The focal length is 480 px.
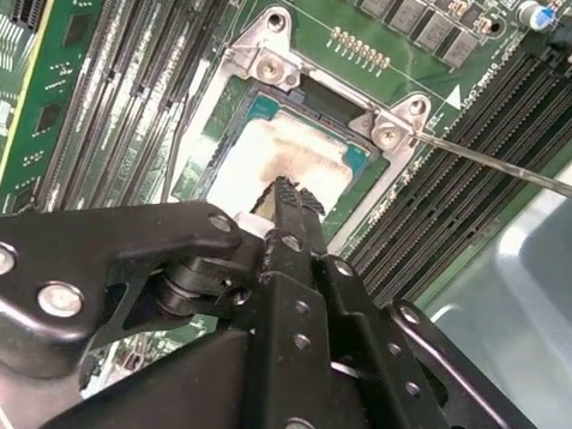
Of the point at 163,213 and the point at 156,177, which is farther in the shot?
the point at 156,177

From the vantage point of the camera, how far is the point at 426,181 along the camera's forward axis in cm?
18.1

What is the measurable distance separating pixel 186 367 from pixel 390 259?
14.0 cm

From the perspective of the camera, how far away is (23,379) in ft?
0.203

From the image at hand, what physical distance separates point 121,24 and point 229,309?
9.8 cm

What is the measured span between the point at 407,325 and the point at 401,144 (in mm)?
79

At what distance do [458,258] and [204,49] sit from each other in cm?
13.0

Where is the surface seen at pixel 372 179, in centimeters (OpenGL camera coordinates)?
(3.2, 1.3, -18.1)

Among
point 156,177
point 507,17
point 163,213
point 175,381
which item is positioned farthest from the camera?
point 156,177

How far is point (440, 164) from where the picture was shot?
178 mm

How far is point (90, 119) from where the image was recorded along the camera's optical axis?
0.532 feet

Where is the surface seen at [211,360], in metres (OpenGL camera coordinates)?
(-0.012, -0.023, -0.075)

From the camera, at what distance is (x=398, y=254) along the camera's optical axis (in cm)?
19.8

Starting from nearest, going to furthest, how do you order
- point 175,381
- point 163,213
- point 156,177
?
point 175,381
point 163,213
point 156,177

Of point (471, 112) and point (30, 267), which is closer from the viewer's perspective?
point (30, 267)

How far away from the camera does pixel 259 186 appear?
0.173 meters

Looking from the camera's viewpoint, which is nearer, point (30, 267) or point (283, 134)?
point (30, 267)

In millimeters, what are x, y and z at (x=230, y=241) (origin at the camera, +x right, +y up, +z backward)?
(-13, -6, -108)

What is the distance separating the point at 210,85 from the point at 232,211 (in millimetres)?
46

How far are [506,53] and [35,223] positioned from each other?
0.151m

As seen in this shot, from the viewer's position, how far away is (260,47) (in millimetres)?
153

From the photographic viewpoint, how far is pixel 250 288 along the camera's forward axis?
11.0 centimetres

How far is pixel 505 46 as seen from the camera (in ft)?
0.525
